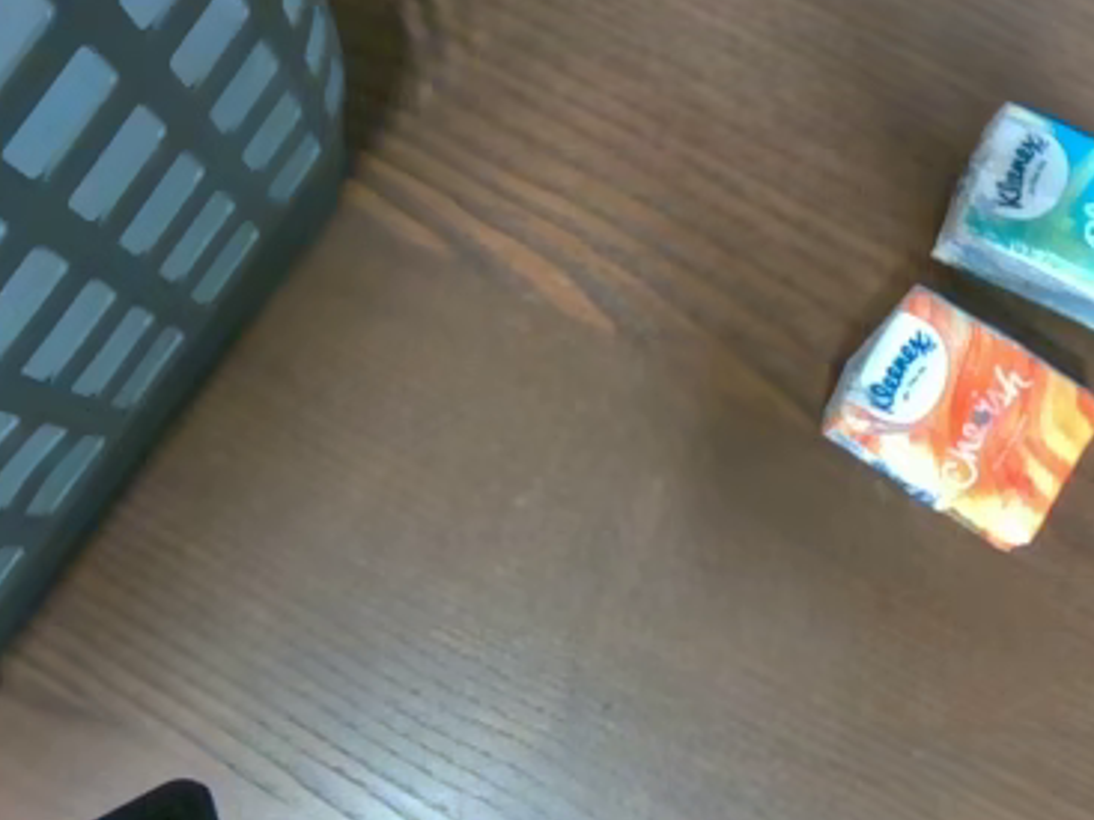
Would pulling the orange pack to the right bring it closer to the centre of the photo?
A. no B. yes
A
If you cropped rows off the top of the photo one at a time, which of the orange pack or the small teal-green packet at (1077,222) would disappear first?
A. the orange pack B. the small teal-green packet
B
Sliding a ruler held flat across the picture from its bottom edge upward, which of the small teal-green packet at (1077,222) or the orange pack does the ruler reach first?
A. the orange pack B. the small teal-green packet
A
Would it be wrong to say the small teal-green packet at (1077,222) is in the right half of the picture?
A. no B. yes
A
